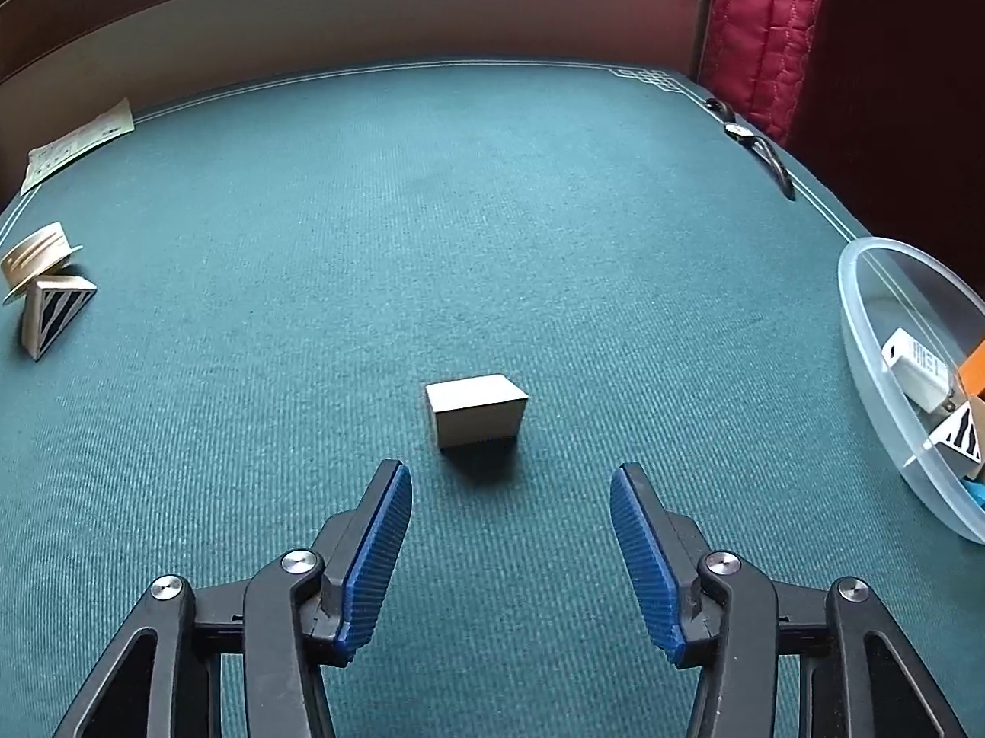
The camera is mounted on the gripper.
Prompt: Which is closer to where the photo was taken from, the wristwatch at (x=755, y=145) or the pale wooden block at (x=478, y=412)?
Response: The pale wooden block

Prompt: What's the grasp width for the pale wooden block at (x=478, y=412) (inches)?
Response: 1.2 inches

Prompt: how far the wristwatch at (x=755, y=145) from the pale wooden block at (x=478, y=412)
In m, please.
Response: 0.380 meters

